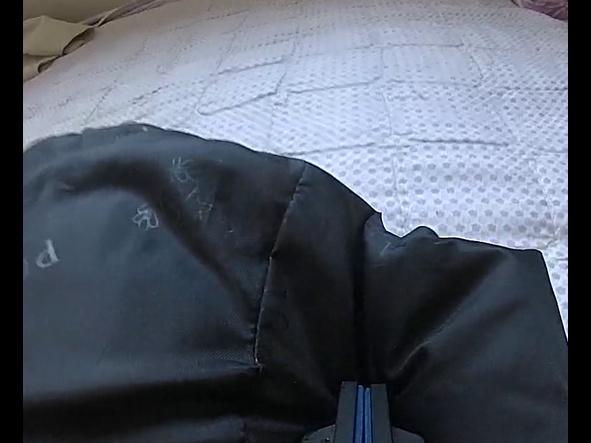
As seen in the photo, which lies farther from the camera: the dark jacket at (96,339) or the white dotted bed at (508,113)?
white dotted bed
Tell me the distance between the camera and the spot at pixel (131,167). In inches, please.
5.6
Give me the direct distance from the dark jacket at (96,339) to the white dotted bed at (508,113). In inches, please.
10.0
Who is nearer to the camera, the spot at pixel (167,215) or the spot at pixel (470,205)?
spot at pixel (167,215)
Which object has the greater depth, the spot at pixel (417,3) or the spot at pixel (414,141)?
spot at pixel (417,3)
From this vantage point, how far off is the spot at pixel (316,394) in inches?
4.2
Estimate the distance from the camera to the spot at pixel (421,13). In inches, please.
15.5
